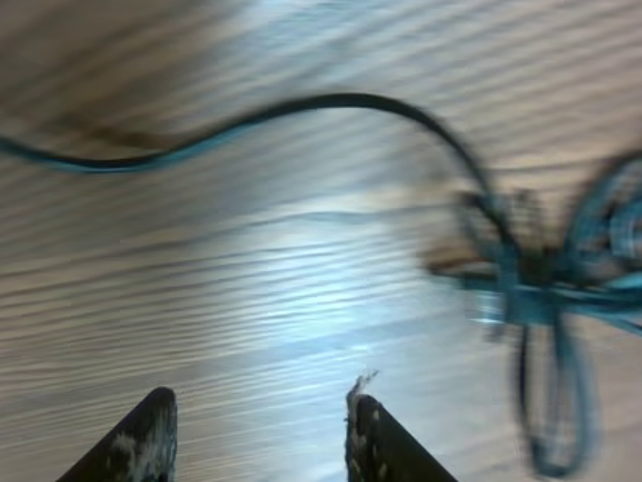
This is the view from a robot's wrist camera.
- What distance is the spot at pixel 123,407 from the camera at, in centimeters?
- Maybe 24.5 cm.
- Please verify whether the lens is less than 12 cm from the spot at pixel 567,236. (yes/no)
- no
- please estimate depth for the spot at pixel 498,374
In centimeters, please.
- Its depth is about 27.7 cm.
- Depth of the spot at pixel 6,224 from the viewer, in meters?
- It's 0.191 m away.
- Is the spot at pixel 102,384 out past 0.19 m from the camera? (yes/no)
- yes
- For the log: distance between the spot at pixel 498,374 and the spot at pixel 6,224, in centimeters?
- Looks like 25.0 cm.
